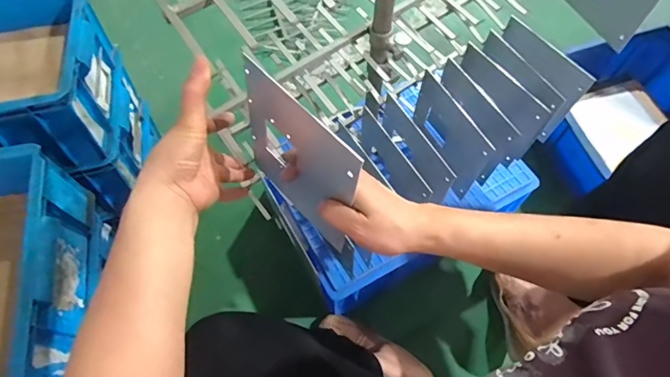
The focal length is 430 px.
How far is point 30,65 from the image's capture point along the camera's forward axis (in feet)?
2.301

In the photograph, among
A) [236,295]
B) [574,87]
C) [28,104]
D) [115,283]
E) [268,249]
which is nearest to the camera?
[115,283]

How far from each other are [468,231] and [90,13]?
2.378 feet

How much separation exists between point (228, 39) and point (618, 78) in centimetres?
105.3

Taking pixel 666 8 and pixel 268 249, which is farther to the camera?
pixel 666 8

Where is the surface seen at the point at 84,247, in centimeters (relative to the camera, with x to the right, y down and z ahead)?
(-37.6, 8.9, 64.0)

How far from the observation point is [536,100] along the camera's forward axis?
0.603 metres

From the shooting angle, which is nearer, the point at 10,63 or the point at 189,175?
the point at 189,175

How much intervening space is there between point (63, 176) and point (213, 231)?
0.408m

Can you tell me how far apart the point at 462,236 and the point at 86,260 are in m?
0.556

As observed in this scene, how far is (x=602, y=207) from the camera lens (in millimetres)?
636

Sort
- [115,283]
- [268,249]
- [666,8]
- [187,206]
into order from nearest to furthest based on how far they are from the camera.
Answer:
[115,283], [187,206], [268,249], [666,8]

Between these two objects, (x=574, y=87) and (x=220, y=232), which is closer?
(x=574, y=87)

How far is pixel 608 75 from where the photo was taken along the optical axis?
1.123 metres

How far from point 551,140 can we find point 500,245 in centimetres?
71.9

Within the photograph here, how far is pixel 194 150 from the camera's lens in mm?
361

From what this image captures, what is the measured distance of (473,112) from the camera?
2.214 feet

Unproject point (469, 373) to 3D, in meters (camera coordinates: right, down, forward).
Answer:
(0.273, 0.375, 0.866)

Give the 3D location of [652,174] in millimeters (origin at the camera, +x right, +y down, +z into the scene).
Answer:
(423, -18, 568)

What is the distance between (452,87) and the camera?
2.153ft

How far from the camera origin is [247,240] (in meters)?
1.024

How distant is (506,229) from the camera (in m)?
0.385

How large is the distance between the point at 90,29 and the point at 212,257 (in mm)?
506
